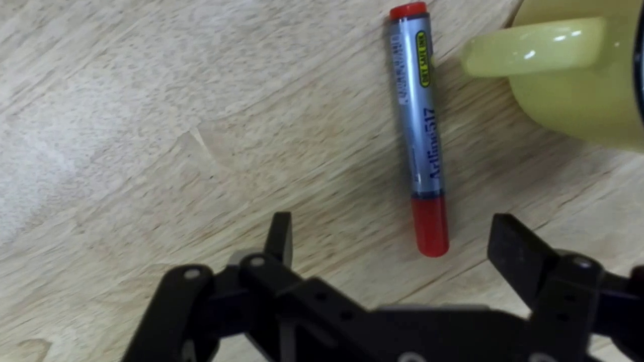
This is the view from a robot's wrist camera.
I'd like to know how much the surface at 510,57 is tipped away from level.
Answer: ~53°
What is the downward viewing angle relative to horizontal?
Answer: ~74°
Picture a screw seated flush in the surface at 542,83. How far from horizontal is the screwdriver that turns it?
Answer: ~5°
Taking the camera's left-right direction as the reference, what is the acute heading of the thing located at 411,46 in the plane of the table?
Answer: ~79°
